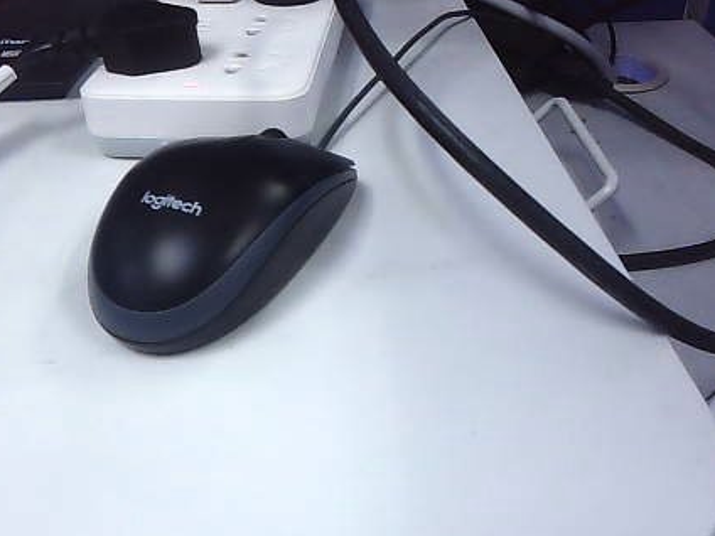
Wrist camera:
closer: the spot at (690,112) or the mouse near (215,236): the mouse near (215,236)
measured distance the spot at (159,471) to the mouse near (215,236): 0.064 m
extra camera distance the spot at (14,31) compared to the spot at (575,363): 0.185 m
